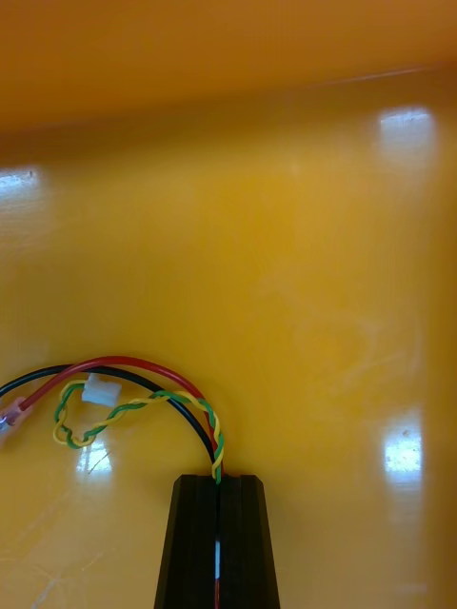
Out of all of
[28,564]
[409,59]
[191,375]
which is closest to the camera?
[409,59]

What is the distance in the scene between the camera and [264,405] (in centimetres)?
9.5

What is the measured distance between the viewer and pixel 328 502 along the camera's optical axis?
0.340 feet

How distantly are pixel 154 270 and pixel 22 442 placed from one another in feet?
0.20

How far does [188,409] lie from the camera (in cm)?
9.6

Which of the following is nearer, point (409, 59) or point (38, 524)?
point (409, 59)

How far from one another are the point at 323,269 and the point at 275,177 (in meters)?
0.02

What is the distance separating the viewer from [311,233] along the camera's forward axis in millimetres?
82

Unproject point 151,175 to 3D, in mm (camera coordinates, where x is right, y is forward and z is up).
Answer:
(-15, 80, 28)

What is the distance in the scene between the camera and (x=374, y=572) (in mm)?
111

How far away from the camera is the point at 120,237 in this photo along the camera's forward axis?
0.09 metres

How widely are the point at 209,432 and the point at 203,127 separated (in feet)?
0.24

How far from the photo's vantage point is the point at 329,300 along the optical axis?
0.09 meters

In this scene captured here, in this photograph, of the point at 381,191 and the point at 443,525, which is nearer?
the point at 381,191

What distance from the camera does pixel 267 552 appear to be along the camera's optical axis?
80 millimetres

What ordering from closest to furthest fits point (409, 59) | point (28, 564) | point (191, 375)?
point (409, 59) < point (191, 375) < point (28, 564)

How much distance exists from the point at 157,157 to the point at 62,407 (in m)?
0.07

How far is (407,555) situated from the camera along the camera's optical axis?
0.355ft

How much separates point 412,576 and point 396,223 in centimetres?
10.5

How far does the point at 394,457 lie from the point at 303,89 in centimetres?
9.1

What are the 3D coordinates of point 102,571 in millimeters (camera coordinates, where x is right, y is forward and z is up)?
(-37, 115, -83)

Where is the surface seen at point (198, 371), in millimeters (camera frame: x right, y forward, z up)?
(-5, 93, -17)

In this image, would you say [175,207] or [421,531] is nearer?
[175,207]
